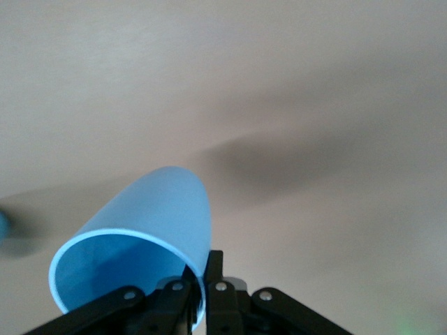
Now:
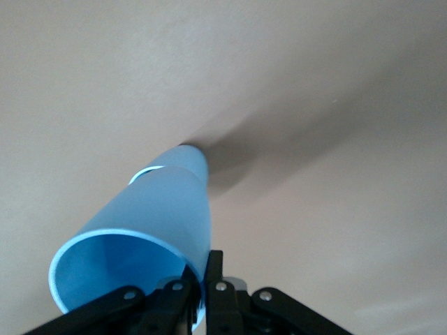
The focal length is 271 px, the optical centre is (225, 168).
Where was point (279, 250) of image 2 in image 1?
hidden
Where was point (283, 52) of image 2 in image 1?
[93, 164]
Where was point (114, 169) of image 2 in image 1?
out of view
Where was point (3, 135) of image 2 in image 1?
out of view
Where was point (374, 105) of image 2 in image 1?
hidden
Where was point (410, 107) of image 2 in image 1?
hidden
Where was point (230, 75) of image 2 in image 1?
[41, 165]
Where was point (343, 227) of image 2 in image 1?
hidden
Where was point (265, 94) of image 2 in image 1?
[73, 191]
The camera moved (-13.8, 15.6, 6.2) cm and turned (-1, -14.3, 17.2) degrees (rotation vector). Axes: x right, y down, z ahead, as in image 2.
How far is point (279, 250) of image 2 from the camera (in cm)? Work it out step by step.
Same point in image 1: hidden, so can't triangulate
Estimated depth ~ 41.2 cm
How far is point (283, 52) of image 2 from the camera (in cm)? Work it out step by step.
Same point in image 1: (93, 164)
Lens distortion: small
Corrected for the turn = (93, 164) rotated by (1, 14.3, -17.2) degrees = (172, 186)
Shift in y = 186 - 52 = 134 px
Pixels from centre = 186 - 168 = 18 px
Depth = (focal length * move down - pixels from centre * move ahead) / shift = (271 * 15.6 - 18 * 6.2) / 134 = (4227.6 - 111.6) / 134 = 4116 / 134 = 30.7 cm
